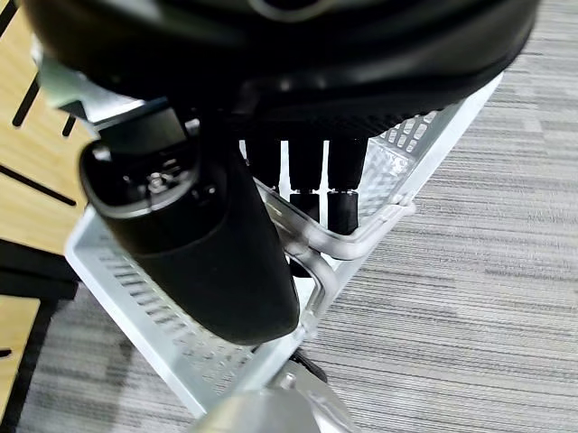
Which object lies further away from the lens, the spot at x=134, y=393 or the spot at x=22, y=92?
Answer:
The spot at x=134, y=393
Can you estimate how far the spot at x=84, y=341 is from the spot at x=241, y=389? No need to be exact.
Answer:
59 centimeters
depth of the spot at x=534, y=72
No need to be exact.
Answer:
76 centimeters
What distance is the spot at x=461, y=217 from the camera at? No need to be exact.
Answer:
64 centimeters
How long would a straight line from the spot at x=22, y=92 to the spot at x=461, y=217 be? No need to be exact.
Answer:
91 centimeters
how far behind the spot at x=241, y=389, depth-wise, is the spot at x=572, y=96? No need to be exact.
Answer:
50 centimeters
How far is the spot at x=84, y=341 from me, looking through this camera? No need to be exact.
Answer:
62 centimeters
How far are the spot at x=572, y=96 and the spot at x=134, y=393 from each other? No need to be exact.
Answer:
131 centimeters
